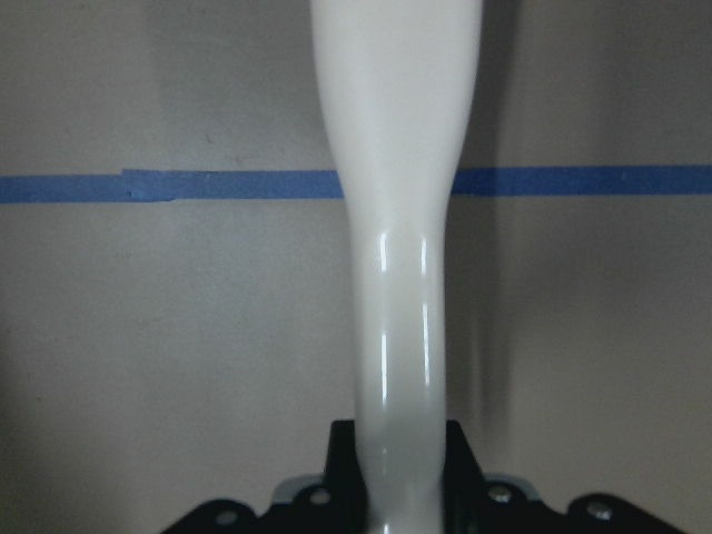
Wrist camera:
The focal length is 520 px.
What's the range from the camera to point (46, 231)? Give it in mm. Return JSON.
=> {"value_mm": 190}
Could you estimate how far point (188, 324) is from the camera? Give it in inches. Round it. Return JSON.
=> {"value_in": 8}
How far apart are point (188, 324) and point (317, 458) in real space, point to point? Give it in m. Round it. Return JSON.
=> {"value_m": 0.08}
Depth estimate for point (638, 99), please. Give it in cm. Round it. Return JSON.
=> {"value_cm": 17}
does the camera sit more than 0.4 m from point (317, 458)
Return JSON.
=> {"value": false}
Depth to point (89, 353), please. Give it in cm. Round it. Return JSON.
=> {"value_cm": 21}
